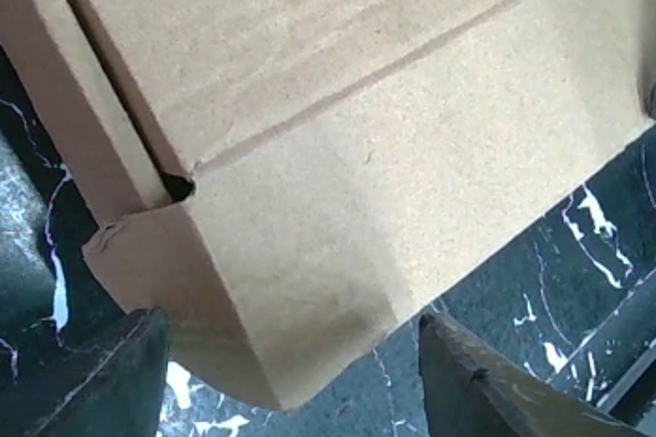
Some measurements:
how far left-right is the box located at <327, 23> relative to the hand
(Unit: inches) Return JSON. Positive means right. -> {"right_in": 0.3}
how far is the box located at <327, 23> in front of gripper along the direction its pointing
(Unit: inches) Return JSON. -> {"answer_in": 1.8}
